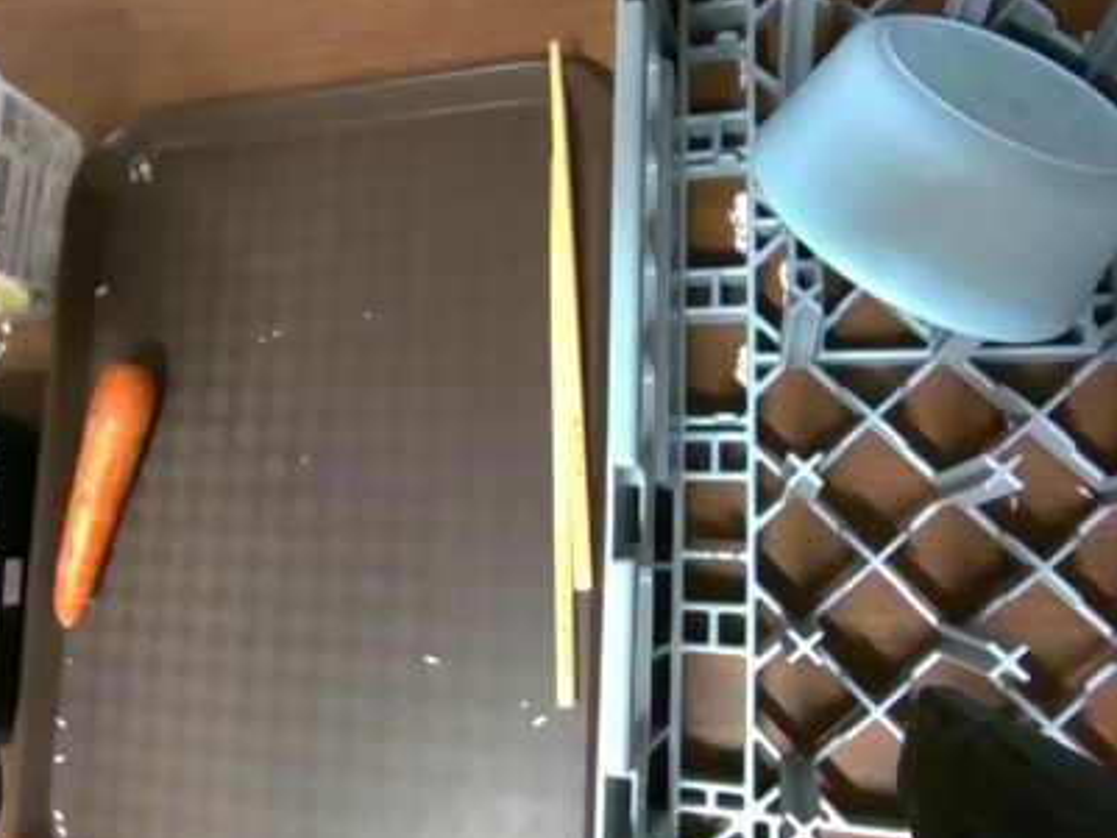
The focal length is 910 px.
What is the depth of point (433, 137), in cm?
43.2
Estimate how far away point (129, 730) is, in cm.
44.4
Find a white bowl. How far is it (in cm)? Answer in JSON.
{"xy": [948, 165], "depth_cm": 24.5}
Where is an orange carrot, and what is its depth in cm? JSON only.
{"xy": [121, 416], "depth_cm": 44.4}
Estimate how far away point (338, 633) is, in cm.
41.4
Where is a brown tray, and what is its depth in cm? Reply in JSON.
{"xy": [305, 758], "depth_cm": 41.1}
